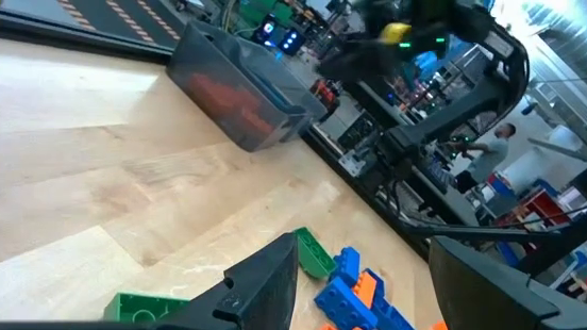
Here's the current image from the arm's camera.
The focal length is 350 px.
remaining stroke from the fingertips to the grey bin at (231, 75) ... 411 mm.
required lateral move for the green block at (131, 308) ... Left.
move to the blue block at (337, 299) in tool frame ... Left by 2 mm, then down by 172 mm, then forward by 208 mm.
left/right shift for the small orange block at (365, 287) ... Right by 32 mm.
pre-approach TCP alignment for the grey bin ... Left by 148 mm, then up by 50 mm.
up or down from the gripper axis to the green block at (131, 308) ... Down.
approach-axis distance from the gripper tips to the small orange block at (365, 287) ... 250 mm.
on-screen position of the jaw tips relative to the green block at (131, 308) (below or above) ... Above.
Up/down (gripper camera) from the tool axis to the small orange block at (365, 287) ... Down.
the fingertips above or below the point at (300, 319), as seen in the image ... Above.
